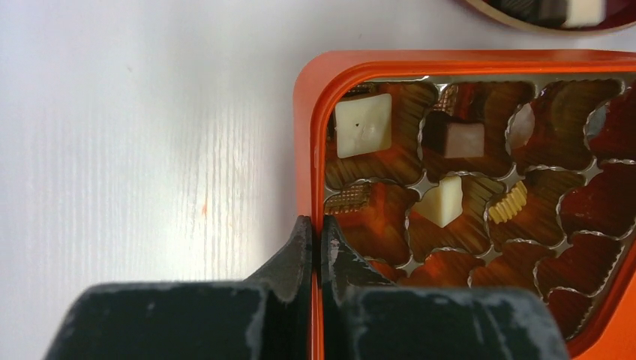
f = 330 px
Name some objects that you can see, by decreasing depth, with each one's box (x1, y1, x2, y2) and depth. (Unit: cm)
- yellow ridged piece: [488, 182, 527, 224], 18.2 cm
- white chocolate piece: [412, 176, 463, 228], 17.2 cm
- brown chocolate piece: [422, 111, 484, 158], 16.1 cm
- white chocolate piece: [334, 94, 392, 158], 15.9 cm

